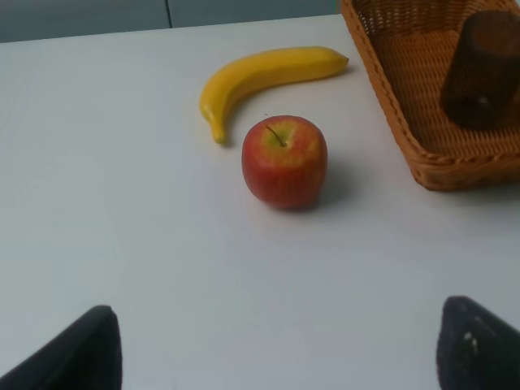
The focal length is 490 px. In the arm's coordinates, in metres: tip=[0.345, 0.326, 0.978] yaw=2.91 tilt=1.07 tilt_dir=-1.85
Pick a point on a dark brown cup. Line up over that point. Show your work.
Dark brown cup: at (481, 69)
Where the gripper would land: below the image
Offset right in the image ≈ 0.208 m
Offset up in the image ≈ 0.312 m
Image right, in the arm's axes = (cos(yaw), sin(yaw)) = (cos(2.91), sin(2.91)) = (-0.973, 0.230)
Image up, in the arm's axes = (-sin(yaw), cos(yaw)) = (-0.230, -0.973)
Move = offset right × image right + offset up × image up = 0.208 × (-0.973, 0.230) + 0.312 × (-0.230, -0.973) = (-0.274, -0.256) m
Goal = tip + move = (0.345, 0.326) + (-0.274, -0.256) = (0.071, 0.070) m
Distance to move = √((-0.274)² + (-0.256)²) = 0.375 m
Lined up before the move (within 0.02 m)? 0.375 ≥ 0.02, so no
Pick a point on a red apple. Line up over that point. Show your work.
Red apple: at (284, 161)
Where the gripper would land: below the image
Offset right in the image ≈ 0.033 m
Offset up in the image ≈ 0.229 m
Image right, in the arm's axes = (cos(yaw), sin(yaw)) = (cos(2.91), sin(2.91)) = (-0.973, 0.230)
Image up, in the arm's axes = (-sin(yaw), cos(yaw)) = (-0.230, -0.973)
Move = offset right × image right + offset up × image up = 0.033 × (-0.973, 0.230) + 0.229 × (-0.230, -0.973) = (-0.085, -0.215) m
Goal = tip + move = (0.345, 0.326) + (-0.085, -0.215) = (0.260, 0.111) m
Distance to move = √((-0.085)² + (-0.215)²) = 0.231 m
Lined up before the move (within 0.02 m)? 0.231 ≥ 0.02, so no
